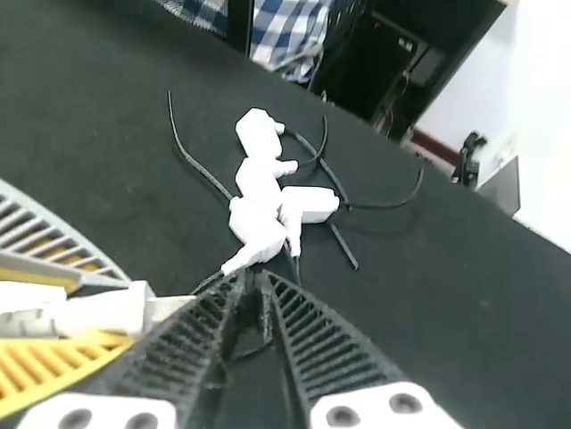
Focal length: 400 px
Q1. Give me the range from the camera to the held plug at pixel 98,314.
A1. About 9.4 cm from the camera.

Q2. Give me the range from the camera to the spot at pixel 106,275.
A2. About 9.7 cm from the camera.

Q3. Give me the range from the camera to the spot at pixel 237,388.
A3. About 25.9 cm from the camera.

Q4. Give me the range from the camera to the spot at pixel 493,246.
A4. About 40.1 cm from the camera.

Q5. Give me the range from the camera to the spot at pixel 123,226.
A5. About 29.6 cm from the camera.

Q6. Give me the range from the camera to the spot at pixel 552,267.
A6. About 41.0 cm from the camera.

